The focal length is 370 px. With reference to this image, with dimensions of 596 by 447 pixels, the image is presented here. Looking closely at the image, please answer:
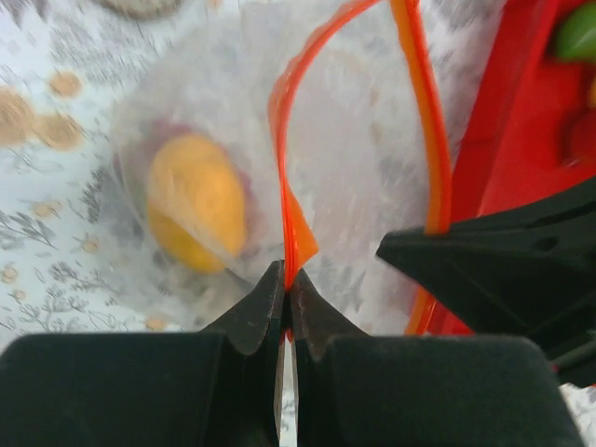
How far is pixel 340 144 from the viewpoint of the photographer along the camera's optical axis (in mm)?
367

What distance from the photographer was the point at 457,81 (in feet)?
1.282

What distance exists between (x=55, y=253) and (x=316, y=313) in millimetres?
309

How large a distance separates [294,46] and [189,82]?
4.10 inches

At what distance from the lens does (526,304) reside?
17.0cm

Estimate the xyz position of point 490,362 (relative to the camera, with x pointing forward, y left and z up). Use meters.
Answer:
(0.031, -0.017, -0.012)

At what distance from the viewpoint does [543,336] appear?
0.165 m

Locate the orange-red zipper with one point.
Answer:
(282, 146)

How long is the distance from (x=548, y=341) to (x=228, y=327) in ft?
0.515

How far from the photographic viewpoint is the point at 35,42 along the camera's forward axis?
289 mm

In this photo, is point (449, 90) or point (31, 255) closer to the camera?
point (31, 255)

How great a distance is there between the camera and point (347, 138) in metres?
0.368

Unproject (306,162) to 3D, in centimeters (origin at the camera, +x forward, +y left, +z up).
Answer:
(36.1, -1.6, 6.4)

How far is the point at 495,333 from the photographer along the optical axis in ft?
0.610

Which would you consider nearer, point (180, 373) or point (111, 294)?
point (180, 373)

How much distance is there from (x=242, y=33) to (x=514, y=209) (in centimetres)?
27.2

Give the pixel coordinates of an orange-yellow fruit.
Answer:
(196, 200)

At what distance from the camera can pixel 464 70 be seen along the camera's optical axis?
1.283 ft
